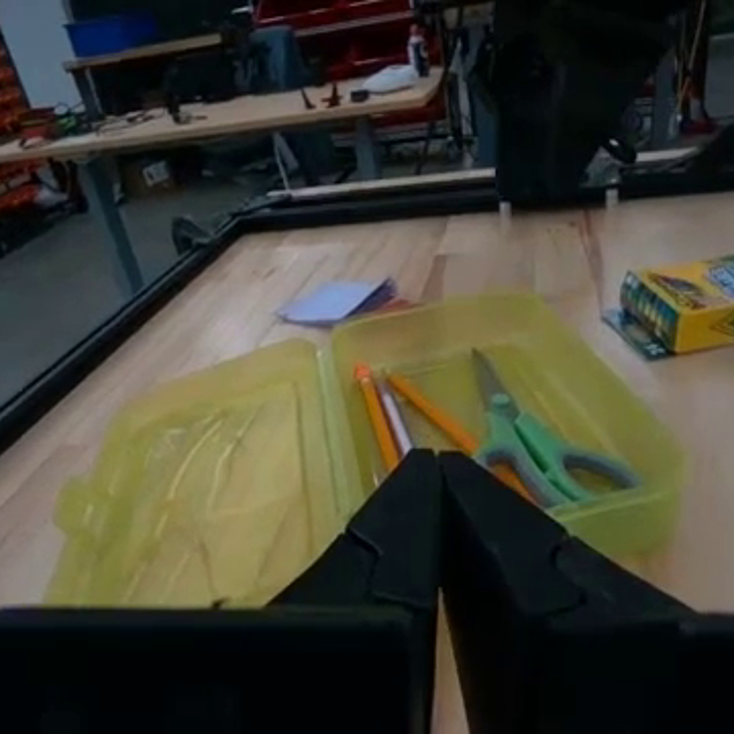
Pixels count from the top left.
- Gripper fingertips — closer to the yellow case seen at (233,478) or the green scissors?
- the green scissors
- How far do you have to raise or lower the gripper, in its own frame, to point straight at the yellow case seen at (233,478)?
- down 4.9 inches
